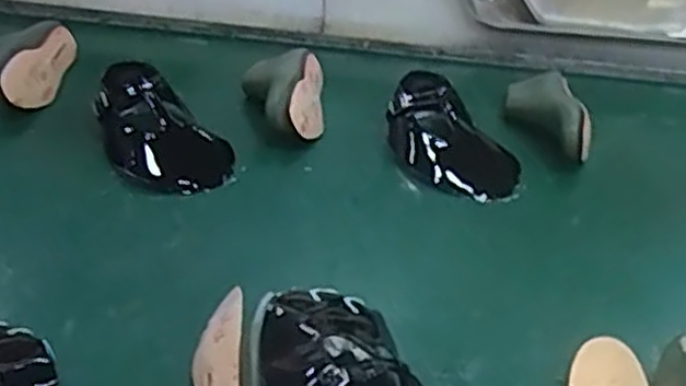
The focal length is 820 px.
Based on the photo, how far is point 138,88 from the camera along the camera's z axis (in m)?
0.90

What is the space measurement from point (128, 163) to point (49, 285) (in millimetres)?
189

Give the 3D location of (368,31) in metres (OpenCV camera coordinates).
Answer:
(0.035, -0.233, 1.190)

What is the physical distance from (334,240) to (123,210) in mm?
215

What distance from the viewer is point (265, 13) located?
1222mm

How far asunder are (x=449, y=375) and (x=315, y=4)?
0.73 metres

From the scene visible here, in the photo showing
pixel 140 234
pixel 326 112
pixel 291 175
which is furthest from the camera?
pixel 326 112

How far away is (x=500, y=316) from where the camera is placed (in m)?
0.76

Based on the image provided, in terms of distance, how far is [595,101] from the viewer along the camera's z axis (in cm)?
123.3

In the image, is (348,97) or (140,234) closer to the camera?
(140,234)

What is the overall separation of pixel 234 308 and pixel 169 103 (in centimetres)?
38.2

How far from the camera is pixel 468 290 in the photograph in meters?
0.79

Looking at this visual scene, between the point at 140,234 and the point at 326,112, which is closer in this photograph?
the point at 140,234

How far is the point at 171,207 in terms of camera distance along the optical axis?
2.747ft

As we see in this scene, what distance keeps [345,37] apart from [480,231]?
1.414ft

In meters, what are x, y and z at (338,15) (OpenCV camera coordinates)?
(-0.007, -0.265, 1.233)

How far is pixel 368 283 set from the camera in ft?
2.53

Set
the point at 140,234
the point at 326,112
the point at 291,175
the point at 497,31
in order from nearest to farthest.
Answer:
the point at 140,234
the point at 291,175
the point at 326,112
the point at 497,31

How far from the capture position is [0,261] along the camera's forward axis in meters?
0.73

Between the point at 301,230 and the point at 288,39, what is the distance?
0.44m

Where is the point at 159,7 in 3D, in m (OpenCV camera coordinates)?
(-0.292, -0.295, 1.292)

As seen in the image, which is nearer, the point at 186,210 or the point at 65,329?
the point at 65,329

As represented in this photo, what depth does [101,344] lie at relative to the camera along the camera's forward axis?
675 millimetres
